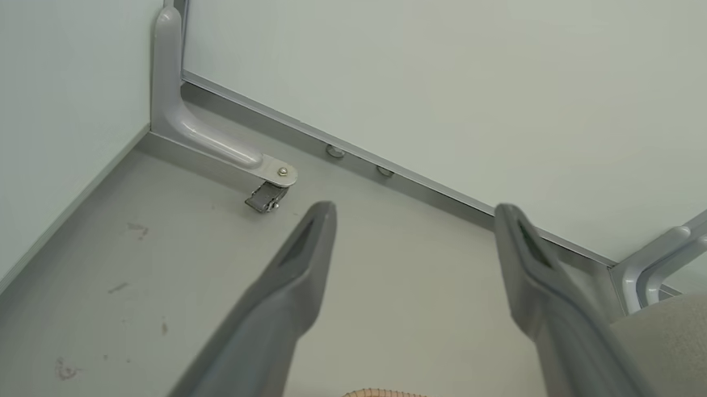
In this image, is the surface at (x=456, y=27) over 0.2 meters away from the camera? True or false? True.
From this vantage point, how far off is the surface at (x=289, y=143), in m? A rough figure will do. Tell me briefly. The surface at (x=289, y=143) is at a depth of 0.76 meters.
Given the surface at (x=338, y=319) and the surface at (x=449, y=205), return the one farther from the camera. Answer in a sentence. Of the surface at (x=338, y=319) and the surface at (x=449, y=205), the one farther from the camera is the surface at (x=449, y=205).
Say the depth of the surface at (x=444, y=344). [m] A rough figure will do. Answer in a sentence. Judging by eye, the surface at (x=444, y=344) is 0.61 meters from the camera.
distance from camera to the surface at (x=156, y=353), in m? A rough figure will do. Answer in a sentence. The photo places the surface at (x=156, y=353) at a depth of 0.48 meters.
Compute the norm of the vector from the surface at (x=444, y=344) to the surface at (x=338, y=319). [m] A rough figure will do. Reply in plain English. Straight-line distance, the surface at (x=444, y=344) to the surface at (x=338, y=319): 0.18 meters.
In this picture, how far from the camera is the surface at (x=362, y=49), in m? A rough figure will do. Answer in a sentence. The surface at (x=362, y=49) appears at a camera distance of 0.57 meters.
